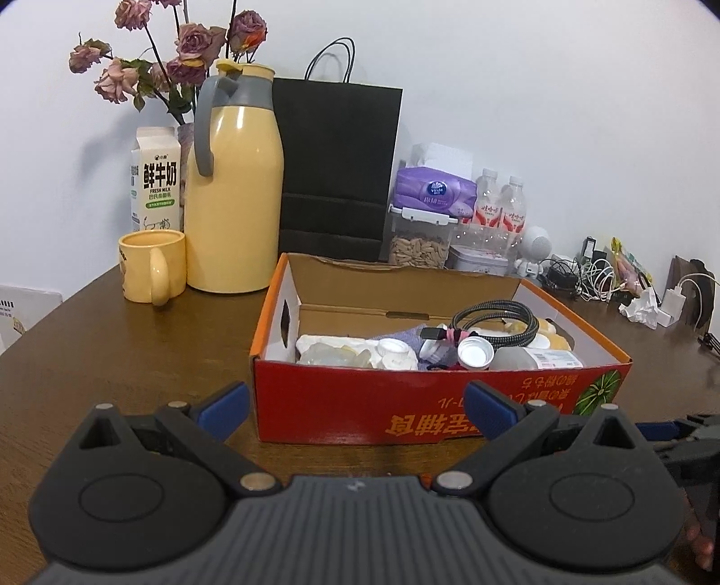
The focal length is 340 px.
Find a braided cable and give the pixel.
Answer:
(495, 313)

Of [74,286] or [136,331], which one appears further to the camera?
[74,286]

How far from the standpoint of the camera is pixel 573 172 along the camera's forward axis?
2.135 feet

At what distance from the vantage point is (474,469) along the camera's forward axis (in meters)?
0.063

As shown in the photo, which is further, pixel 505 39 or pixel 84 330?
pixel 505 39

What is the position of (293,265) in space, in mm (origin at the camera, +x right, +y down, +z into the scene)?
(-76, -42, 394)

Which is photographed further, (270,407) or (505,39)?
(505,39)

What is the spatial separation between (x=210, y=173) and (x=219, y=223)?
0.214ft

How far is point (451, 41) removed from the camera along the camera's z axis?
524mm

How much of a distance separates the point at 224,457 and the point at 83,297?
459 millimetres

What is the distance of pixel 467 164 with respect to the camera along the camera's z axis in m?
0.564

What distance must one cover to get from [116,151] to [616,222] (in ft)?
4.143

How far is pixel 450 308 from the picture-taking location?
44.3 cm

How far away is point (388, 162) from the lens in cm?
51.8

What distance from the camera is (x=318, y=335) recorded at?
0.334 metres

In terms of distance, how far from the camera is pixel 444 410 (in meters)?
0.213

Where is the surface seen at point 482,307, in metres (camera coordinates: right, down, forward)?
(0.132, 0.007, 0.341)

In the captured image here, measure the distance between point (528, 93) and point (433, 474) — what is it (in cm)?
76.4
